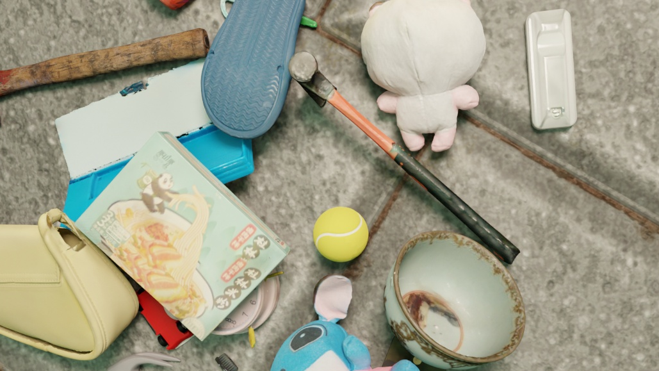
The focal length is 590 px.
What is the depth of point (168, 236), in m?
0.636
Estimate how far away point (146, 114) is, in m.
0.701
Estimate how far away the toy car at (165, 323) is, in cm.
75.2
